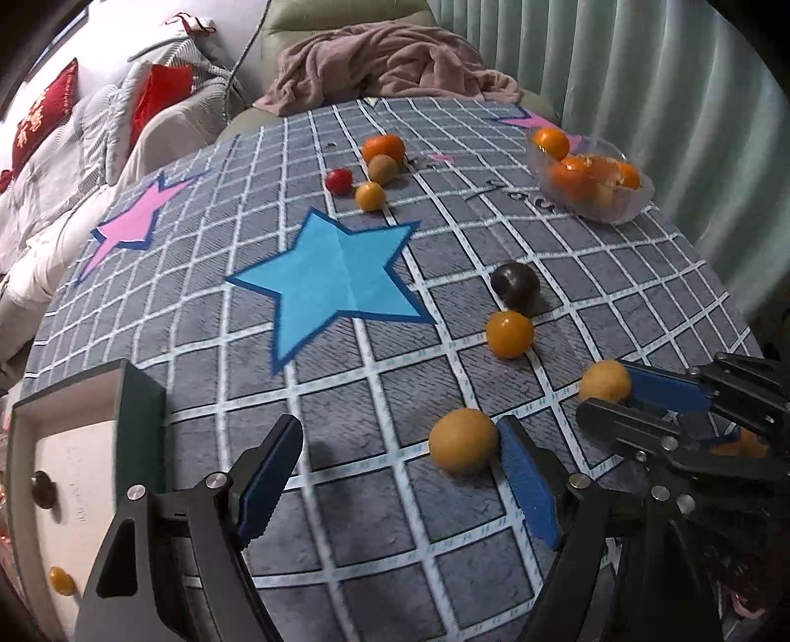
To grasp the dark fruit at column 514, row 282, the gripper must open about three centimetres.
The depth of the dark fruit at column 514, row 282 is fifteen centimetres.
